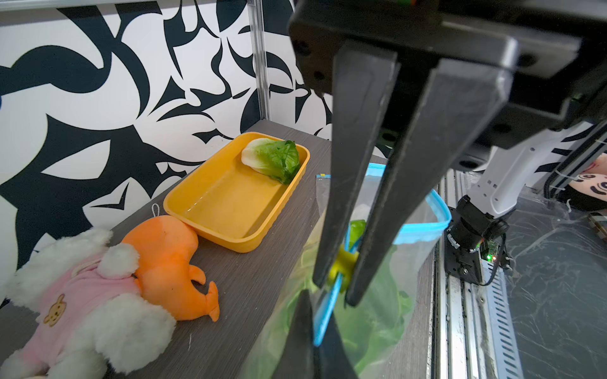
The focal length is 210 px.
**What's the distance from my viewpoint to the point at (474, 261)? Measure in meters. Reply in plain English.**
Relative to the camera, the point at (474, 261) sits at a depth of 0.475 meters.

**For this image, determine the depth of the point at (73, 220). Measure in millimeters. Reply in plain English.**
The z-distance from the camera to the point at (73, 220) is 439 millimeters.

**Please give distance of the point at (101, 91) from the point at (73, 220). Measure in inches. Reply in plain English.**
The vector from the point at (101, 91) to the point at (73, 220) has a length of 10.1 inches.

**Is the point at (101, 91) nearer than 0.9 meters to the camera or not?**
Yes.

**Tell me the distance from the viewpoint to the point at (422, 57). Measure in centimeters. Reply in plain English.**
The point at (422, 57) is at a depth of 6.5 centimeters.

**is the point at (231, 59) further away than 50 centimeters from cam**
Yes.

